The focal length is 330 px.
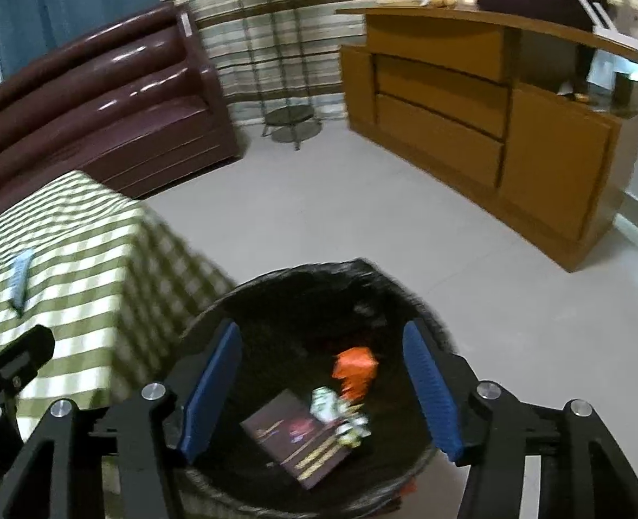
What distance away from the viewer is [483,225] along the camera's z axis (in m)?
1.04

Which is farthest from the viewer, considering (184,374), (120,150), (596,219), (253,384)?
(120,150)

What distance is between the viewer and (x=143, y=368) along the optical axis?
19.5 cm

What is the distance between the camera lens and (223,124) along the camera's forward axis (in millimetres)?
1512

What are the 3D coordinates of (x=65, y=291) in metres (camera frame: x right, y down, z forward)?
(-0.192, 0.027, 0.199)

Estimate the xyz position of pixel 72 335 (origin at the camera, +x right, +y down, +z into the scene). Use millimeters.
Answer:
(-159, 51, 169)

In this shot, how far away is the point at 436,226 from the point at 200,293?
912 mm

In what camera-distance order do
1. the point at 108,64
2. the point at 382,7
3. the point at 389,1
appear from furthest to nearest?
the point at 108,64 > the point at 389,1 > the point at 382,7

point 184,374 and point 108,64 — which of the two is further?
point 108,64

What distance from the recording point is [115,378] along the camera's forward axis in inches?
6.03

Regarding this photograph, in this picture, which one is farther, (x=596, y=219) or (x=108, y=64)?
(x=108, y=64)

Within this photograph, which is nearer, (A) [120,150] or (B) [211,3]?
(A) [120,150]

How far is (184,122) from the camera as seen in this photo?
1416mm

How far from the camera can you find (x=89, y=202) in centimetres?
37.8

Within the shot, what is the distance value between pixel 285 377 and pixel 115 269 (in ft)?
0.64

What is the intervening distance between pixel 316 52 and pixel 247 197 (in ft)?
3.11

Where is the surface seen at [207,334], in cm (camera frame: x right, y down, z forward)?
(-9.7, 6.6, 27.7)

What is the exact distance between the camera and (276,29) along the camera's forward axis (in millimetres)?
1494

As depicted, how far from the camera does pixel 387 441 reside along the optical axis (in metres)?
0.23

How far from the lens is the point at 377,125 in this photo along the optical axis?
1.44 m

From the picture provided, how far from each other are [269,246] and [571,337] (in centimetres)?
97.8

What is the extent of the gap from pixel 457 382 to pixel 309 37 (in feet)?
6.30

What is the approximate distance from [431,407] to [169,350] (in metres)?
0.23
